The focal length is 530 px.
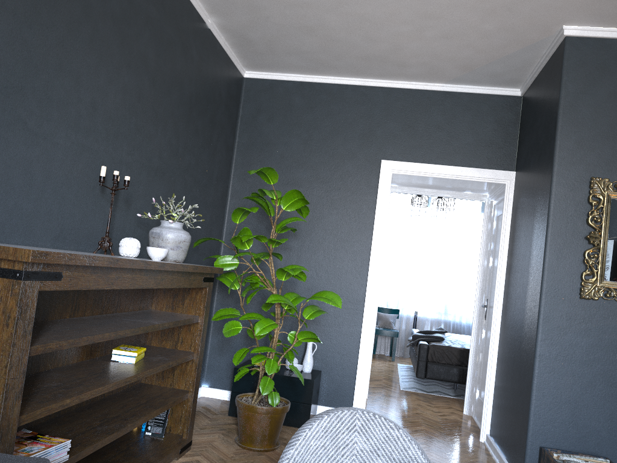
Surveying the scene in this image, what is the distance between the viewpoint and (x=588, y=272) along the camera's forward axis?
10.9ft

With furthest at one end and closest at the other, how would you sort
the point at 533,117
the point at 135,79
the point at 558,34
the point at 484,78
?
the point at 484,78, the point at 533,117, the point at 558,34, the point at 135,79

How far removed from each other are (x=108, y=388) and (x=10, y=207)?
866 mm

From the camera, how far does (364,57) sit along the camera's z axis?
4348 mm

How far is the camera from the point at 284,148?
489 centimetres

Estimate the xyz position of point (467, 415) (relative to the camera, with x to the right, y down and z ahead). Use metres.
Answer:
(1.58, 1.74, 5.31)

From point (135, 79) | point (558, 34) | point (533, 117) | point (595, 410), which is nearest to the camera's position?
point (135, 79)

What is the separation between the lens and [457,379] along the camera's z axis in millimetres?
6152

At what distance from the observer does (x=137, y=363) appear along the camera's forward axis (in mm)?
2861

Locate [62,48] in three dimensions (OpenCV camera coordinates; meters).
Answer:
(-1.09, -0.85, 2.38)

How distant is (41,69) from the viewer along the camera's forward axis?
7.42ft

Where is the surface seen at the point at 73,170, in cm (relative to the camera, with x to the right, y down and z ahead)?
(-113, -33, 256)

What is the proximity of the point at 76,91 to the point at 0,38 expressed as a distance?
506mm

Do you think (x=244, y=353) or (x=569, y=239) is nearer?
(x=569, y=239)

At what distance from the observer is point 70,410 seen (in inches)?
106

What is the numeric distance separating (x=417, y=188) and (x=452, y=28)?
212 cm

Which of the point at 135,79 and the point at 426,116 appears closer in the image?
the point at 135,79

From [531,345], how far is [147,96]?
288cm

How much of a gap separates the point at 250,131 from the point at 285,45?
93 centimetres

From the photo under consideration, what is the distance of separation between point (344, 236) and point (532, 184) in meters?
1.60

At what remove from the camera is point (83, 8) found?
249 cm

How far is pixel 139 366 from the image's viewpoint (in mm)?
2792

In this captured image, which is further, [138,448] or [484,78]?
[484,78]
